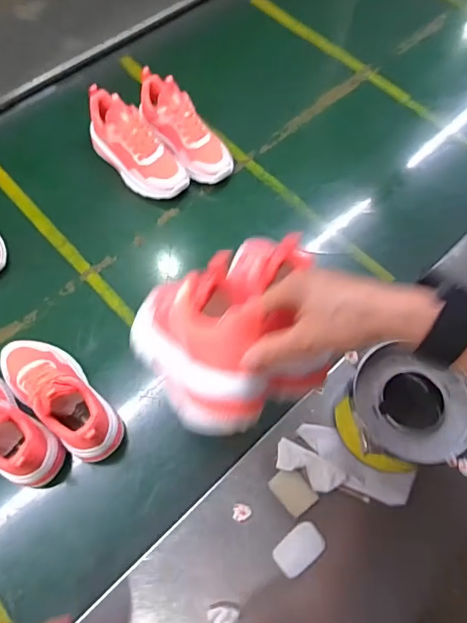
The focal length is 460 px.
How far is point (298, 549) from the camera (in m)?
0.544
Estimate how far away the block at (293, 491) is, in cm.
57.4
